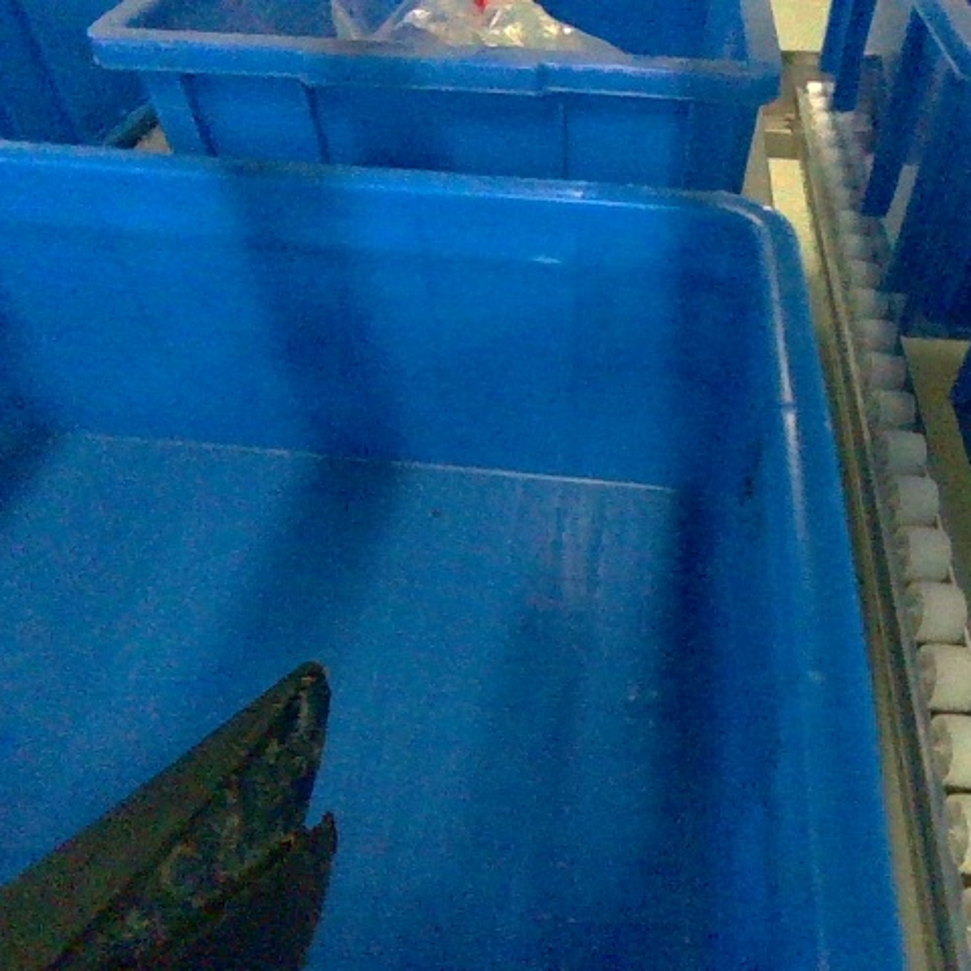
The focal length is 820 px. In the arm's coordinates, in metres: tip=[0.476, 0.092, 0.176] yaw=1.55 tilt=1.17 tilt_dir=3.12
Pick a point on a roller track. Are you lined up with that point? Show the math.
Roller track: at (923, 609)
Going straight down, the gripper lands at: (614, 956)
Gap right in the image ≈ 0.153 m
Gap up in the image ≈ 0.157 m
Image right, in the arm's axes = (cos(yaw), sin(yaw)) = (cos(1.55), sin(1.55)) = (0.021, 1.000)
Image up, in the arm's axes = (-sin(yaw), cos(yaw)) = (-1.000, 0.021)
Move = gap right * image right + gap up * image up = 0.153 * (0.021, 1.000) + 0.157 * (-1.000, 0.021) = (-0.154, 0.156) m
Target = tip + move = (0.476, 0.092) + (-0.154, 0.156) = (0.322, 0.248) m
Length of the move = sqrt((-0.154)^2 + 0.156^2) = 0.219 m
Lined up (within 0.02 m)? 0.219 >= 0.02, so no
